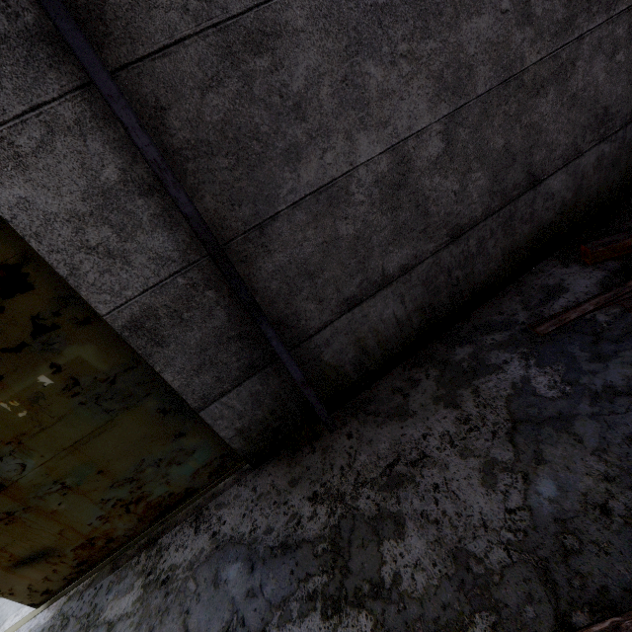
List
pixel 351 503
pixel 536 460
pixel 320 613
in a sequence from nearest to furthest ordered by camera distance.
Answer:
pixel 320 613
pixel 536 460
pixel 351 503

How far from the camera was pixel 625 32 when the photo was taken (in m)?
3.73

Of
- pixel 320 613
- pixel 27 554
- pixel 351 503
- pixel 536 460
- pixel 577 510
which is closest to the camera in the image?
pixel 577 510

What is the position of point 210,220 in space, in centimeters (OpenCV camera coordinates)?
(-90, -81, 269)

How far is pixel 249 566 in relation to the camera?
3.06 meters

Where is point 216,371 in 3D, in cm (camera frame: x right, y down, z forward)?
(-101, 57, 322)

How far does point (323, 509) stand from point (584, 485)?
2240 millimetres

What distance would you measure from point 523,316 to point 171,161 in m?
4.25

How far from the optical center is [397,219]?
3.42m

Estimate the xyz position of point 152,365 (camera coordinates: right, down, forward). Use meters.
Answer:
(-1.52, 0.46, 2.94)

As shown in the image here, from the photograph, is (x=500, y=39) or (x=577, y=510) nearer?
(x=577, y=510)

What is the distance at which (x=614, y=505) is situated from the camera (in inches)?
91.6

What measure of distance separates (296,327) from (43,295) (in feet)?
7.23

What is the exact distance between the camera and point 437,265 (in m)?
3.88

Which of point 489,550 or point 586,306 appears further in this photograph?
point 586,306

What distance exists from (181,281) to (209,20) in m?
1.92

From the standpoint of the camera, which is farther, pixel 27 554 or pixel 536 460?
pixel 27 554

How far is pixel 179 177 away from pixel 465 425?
351 centimetres

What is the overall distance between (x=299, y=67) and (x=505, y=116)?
7.93 ft

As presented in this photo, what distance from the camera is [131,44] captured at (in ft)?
6.93

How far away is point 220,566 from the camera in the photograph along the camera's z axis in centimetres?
318

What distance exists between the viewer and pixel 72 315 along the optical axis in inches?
107

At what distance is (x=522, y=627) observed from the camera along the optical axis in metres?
2.06
